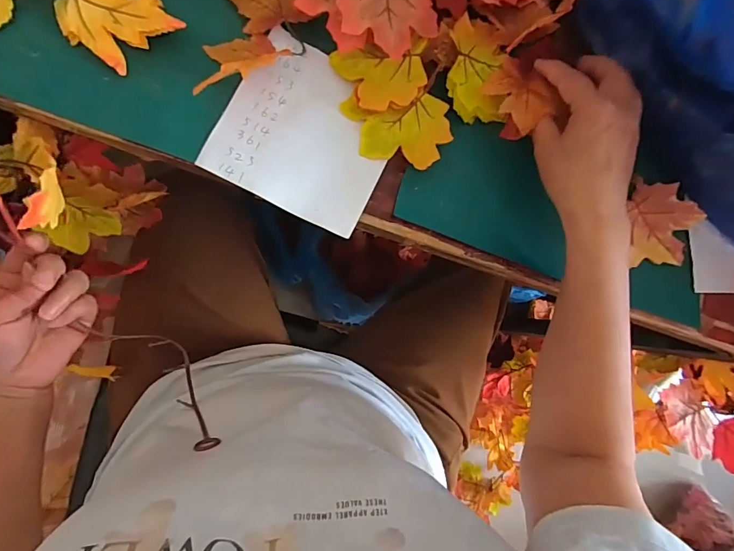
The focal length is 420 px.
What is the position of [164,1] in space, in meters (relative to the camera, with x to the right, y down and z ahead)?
(-0.167, -0.227, 0.347)

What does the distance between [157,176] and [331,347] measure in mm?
339

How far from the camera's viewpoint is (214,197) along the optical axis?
0.546 m

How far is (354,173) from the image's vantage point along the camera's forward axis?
1.195 ft

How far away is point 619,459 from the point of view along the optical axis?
32.5 cm

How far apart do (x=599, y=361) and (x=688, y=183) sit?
20.5 centimetres

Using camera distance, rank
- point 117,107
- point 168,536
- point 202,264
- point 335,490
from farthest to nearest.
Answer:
1. point 202,264
2. point 117,107
3. point 335,490
4. point 168,536

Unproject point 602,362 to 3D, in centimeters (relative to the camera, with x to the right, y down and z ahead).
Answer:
(18.7, 6.9, 33.6)

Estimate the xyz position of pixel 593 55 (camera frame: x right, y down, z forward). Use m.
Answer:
(0.197, -0.192, 0.362)

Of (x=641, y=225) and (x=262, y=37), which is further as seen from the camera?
(x=641, y=225)

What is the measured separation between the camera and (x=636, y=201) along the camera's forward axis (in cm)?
41.2

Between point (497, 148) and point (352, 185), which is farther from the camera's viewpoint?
point (497, 148)

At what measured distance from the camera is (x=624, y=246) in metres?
0.332

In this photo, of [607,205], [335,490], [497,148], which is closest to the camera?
[335,490]

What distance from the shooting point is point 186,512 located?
0.808 feet

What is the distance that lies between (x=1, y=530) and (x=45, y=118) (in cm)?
31.5

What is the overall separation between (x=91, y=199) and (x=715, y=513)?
1.564m

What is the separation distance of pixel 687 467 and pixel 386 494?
1478 millimetres

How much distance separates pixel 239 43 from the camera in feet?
1.163

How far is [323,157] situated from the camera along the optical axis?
364 millimetres

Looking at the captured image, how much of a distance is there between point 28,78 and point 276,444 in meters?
0.340

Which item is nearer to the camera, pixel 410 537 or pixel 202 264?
pixel 410 537

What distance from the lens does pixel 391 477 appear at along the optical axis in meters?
0.288
